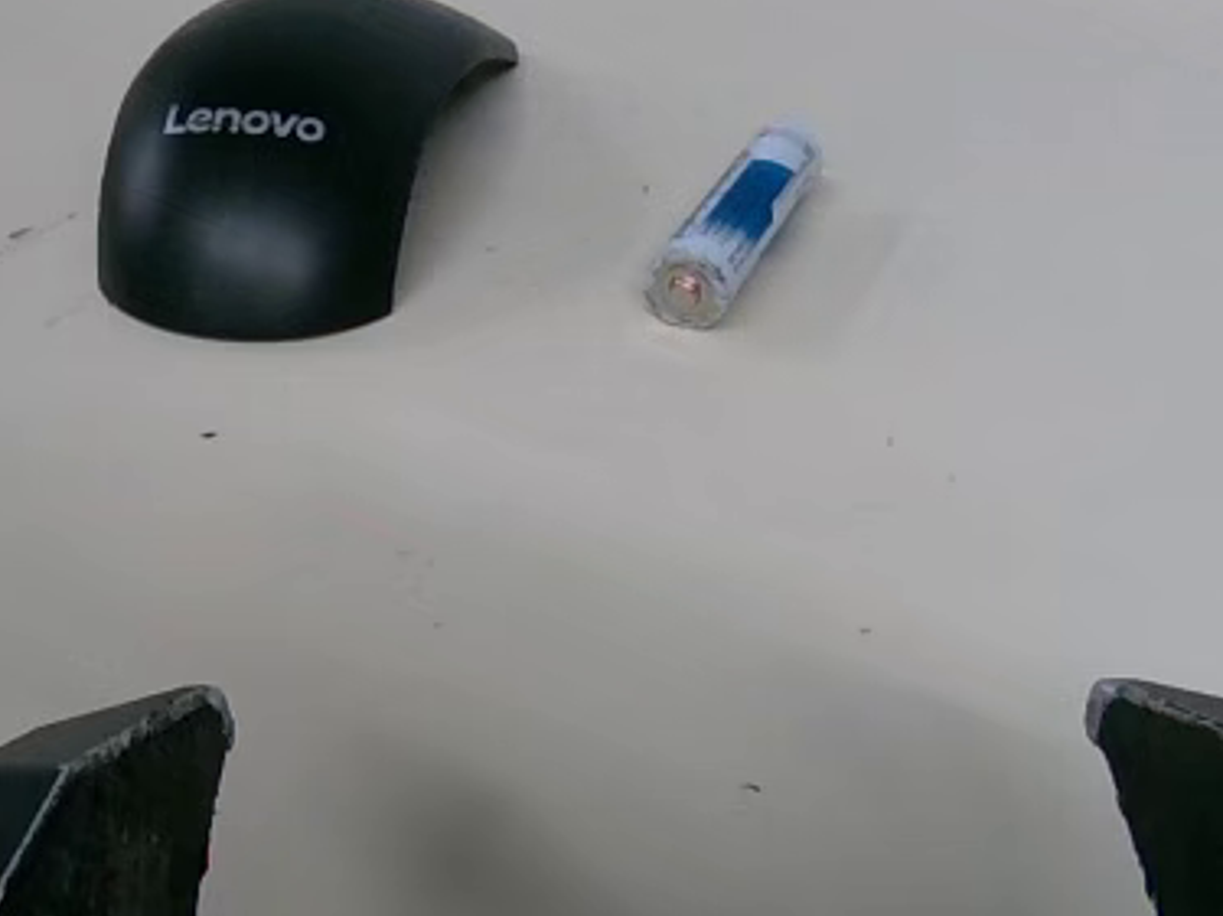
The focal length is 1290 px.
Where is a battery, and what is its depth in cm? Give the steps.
Pixel: (709, 262)
Opposite edges: (701, 203), (767, 247)
Span in the image = sqrt((767 - 701)^2 + (247 - 203)^2) = 79 px
Actual span ≈ 1.2 cm
Depth = focal length * actual span / span in the image = 1290 * 1.2 / 79 = 19.6 cm
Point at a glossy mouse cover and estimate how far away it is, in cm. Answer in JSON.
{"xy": [272, 125], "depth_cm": 19.1}
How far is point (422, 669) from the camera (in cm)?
14.7
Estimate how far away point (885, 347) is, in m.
0.190
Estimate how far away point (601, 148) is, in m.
0.230
